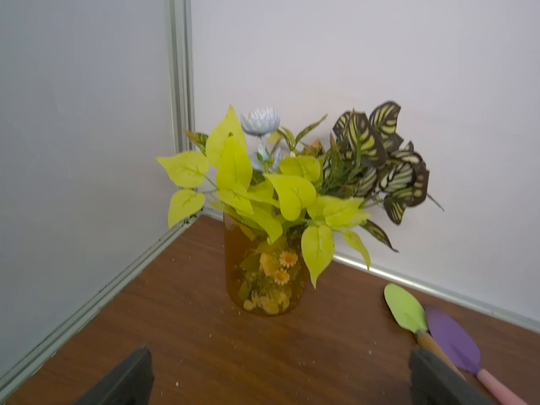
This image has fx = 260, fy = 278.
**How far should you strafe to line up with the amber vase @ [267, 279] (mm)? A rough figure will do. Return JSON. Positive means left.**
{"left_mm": 14}

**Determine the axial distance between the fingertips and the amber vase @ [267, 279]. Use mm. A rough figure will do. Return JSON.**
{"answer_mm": 236}

